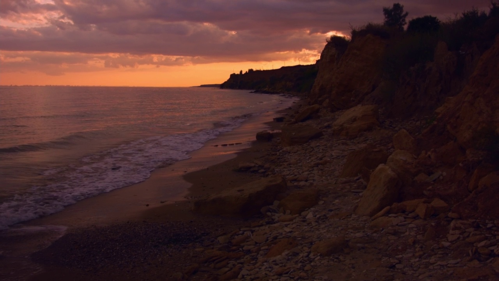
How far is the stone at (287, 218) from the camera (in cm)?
719.5
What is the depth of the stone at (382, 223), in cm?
574.2
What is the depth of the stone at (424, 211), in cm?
552.0
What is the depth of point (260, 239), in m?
6.590
